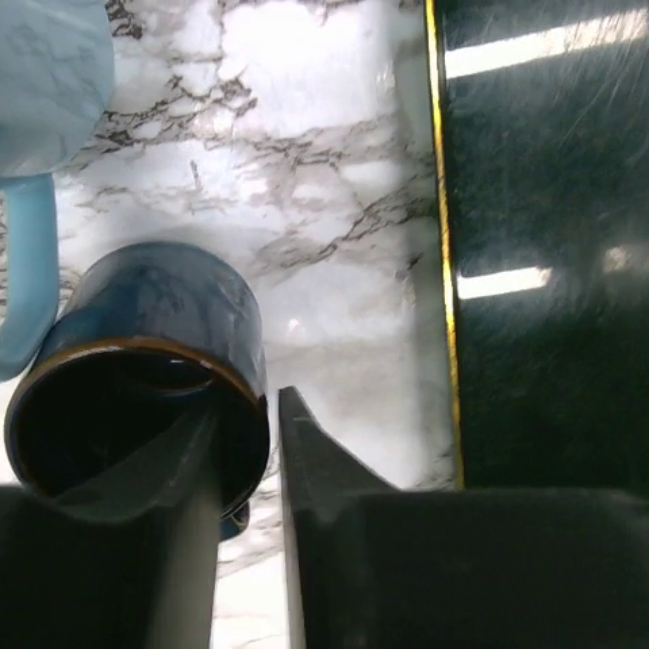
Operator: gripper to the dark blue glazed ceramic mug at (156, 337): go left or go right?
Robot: Left.
